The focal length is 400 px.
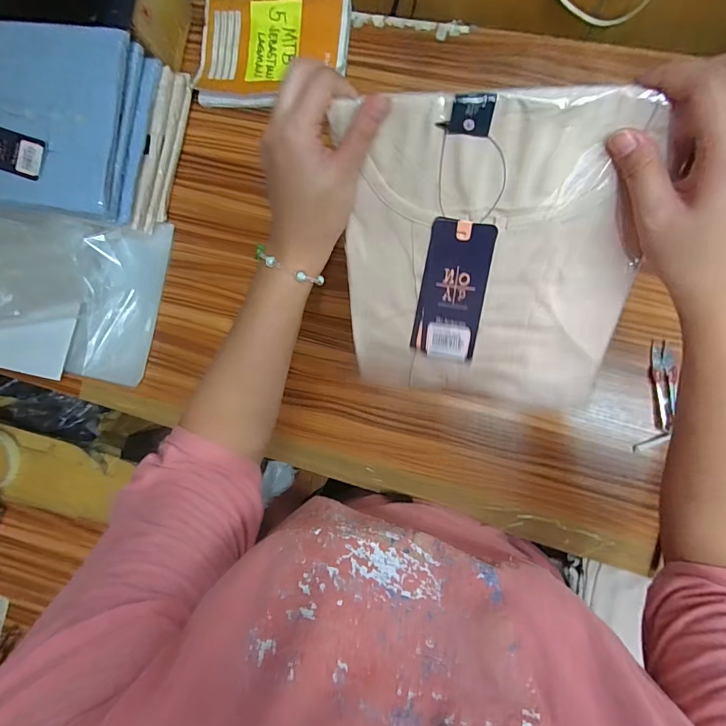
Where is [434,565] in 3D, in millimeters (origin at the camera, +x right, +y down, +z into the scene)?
(49, 140, 279)

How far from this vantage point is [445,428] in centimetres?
51.0

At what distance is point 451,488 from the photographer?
49.8 cm

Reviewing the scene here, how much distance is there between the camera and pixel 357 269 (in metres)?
0.33

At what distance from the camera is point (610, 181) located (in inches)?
9.75

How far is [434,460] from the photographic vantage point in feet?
1.66

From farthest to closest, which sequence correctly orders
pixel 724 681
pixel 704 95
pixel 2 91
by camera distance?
pixel 2 91
pixel 724 681
pixel 704 95

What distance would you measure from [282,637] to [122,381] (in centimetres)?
49.8

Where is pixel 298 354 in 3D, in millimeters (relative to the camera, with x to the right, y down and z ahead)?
(-86, -11, 539)

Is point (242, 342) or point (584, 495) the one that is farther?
point (584, 495)

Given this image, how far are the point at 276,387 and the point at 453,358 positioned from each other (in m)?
0.15

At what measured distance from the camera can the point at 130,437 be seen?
60.7cm

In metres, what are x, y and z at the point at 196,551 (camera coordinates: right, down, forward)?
(-0.107, 0.122, 0.260)

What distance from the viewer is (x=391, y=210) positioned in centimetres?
29.1

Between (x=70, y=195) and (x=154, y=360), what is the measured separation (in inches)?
8.68

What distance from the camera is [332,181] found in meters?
0.27

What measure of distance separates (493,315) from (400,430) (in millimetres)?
246

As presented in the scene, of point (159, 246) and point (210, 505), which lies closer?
point (210, 505)

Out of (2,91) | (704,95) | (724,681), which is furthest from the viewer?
(2,91)

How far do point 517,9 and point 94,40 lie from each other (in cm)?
50.7

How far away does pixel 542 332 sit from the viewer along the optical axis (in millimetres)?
314

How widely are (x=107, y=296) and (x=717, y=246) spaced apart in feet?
2.10

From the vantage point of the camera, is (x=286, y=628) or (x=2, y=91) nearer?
(x=286, y=628)
